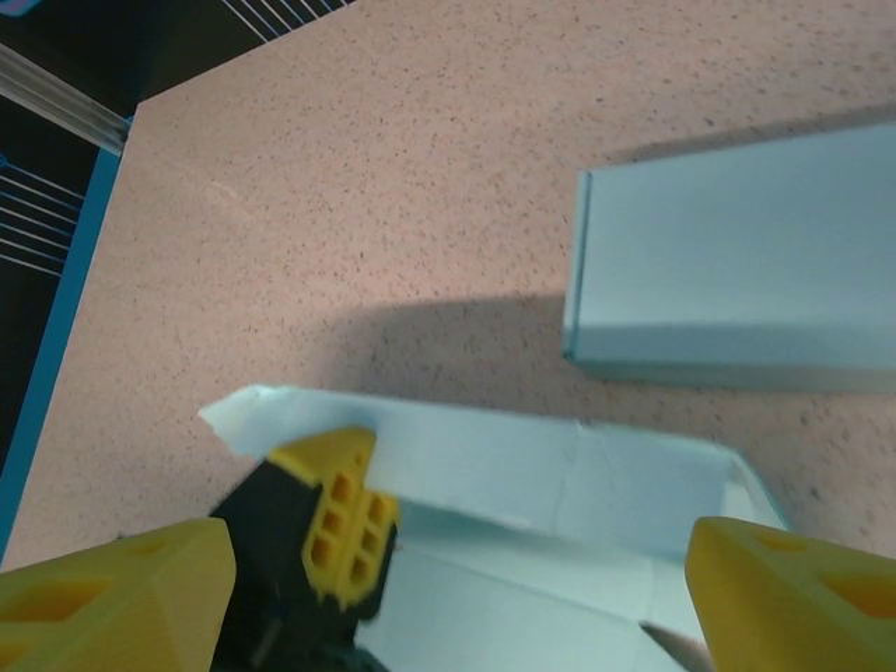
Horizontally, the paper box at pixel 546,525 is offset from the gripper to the right.
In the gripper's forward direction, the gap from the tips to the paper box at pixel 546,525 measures 5.9 centimetres.
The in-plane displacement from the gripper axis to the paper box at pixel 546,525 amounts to 2.8 centimetres to the right and 5.4 centimetres down.
